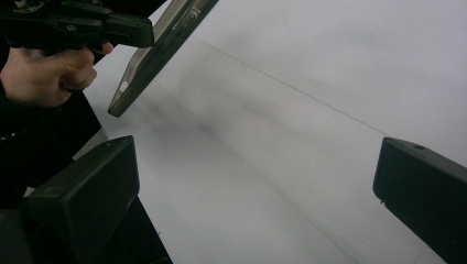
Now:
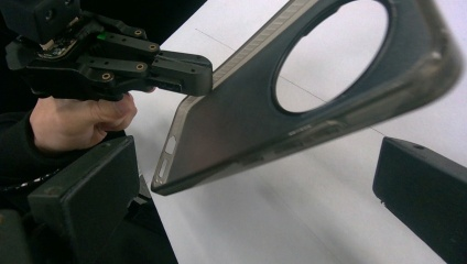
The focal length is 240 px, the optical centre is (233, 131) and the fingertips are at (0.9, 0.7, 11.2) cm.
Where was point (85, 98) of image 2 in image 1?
[52, 52]
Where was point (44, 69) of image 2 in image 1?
[19, 20]
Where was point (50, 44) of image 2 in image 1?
[23, 3]
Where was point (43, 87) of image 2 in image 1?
[17, 38]
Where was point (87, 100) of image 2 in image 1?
[53, 55]
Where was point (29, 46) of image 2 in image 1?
[6, 4]
